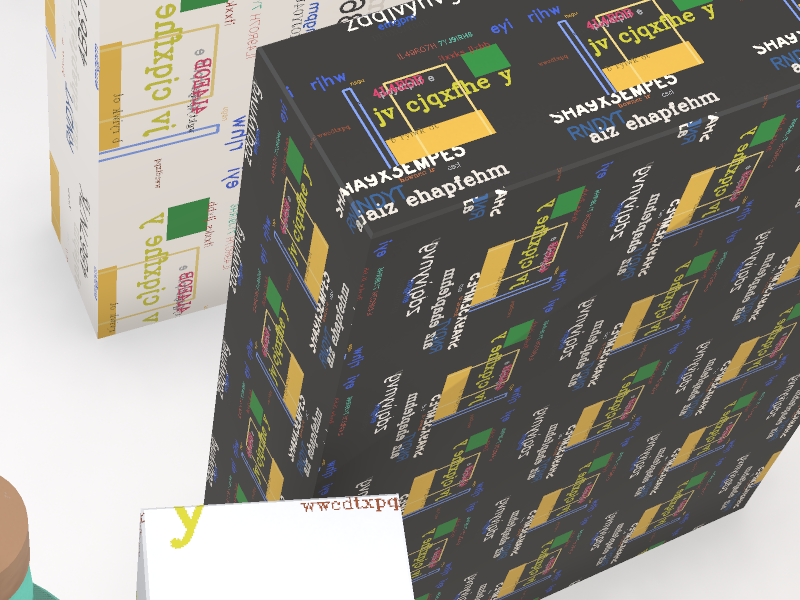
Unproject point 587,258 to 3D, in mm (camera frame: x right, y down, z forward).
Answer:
(46, -10, 439)

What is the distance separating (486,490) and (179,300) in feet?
0.666

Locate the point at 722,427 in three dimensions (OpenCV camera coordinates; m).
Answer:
(0.108, 0.043, 0.603)

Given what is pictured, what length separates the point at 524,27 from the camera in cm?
41.7

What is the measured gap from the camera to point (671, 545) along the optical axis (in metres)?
0.687

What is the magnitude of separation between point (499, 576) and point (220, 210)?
16.8 centimetres

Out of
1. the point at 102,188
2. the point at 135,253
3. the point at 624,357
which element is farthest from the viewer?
the point at 135,253

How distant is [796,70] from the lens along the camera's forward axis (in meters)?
0.422

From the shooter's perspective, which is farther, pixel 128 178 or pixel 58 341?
pixel 58 341

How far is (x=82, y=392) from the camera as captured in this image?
68.6 centimetres

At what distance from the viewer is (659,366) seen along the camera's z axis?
52.6 cm

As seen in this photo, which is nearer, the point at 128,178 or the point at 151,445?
the point at 128,178

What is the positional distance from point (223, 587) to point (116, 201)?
0.233 m

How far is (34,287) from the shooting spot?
709 millimetres

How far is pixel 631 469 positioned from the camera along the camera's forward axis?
0.592 m

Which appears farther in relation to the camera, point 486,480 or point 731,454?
point 731,454

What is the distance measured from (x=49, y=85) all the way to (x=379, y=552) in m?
0.282

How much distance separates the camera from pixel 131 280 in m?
0.674

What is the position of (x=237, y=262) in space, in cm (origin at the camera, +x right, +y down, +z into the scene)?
(-4.2, -1.0, 47.0)

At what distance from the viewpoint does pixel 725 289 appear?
501 millimetres

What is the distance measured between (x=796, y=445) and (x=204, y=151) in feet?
0.882

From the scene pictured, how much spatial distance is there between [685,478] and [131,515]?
0.202 m

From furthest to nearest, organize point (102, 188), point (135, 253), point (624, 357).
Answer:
point (135, 253), point (102, 188), point (624, 357)
